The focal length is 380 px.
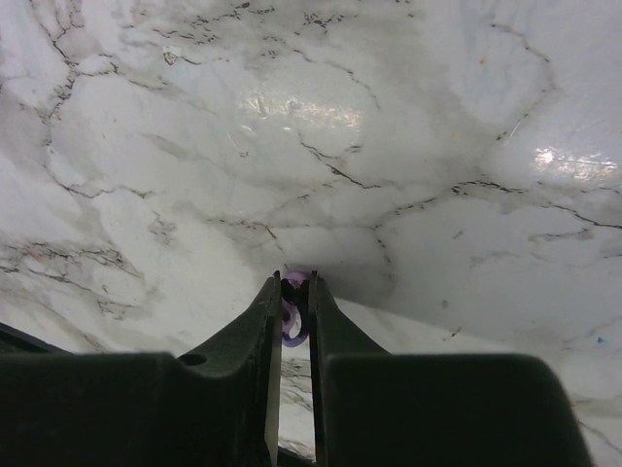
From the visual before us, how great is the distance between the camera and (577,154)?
9.8 centimetres

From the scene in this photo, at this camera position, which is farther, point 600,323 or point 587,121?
point 600,323

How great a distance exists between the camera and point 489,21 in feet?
0.294

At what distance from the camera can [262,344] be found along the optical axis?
3.38 inches

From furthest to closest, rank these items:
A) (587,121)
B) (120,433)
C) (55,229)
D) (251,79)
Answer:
1. (55,229)
2. (251,79)
3. (587,121)
4. (120,433)

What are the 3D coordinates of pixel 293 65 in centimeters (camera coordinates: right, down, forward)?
(-0.6, -4.9, 11.1)

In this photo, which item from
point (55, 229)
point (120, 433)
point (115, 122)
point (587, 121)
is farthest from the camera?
point (55, 229)

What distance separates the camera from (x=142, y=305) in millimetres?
204

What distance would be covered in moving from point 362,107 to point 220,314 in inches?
4.79

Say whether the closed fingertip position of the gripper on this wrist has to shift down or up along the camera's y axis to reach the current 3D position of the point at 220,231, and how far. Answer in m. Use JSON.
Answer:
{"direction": "up", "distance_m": 0.021}

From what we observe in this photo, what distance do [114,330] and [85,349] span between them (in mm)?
49

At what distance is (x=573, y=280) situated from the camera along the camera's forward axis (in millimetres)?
116

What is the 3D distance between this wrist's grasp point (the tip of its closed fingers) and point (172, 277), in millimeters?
70

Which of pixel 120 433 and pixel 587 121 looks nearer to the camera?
pixel 120 433

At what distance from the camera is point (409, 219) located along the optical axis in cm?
12.4

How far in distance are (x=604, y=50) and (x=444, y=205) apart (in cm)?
5.2

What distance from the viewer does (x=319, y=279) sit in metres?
0.141

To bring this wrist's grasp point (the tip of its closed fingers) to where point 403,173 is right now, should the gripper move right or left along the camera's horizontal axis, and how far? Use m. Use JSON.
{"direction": "right", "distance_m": 0.034}

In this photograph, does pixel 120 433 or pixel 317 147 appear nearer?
pixel 120 433

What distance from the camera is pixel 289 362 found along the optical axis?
186 millimetres

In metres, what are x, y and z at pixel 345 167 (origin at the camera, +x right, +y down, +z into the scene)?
(0.010, -0.022, 0.122)

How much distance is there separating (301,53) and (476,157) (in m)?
0.058

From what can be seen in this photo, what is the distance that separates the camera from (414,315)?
0.473 feet

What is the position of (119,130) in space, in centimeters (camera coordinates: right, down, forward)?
(-7.5, -4.0, 14.6)

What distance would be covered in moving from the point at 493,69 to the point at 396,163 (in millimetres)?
35

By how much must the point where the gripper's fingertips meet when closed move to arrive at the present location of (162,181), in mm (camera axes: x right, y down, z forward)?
(-54, -41, 3)

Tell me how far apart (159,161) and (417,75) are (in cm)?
9.9
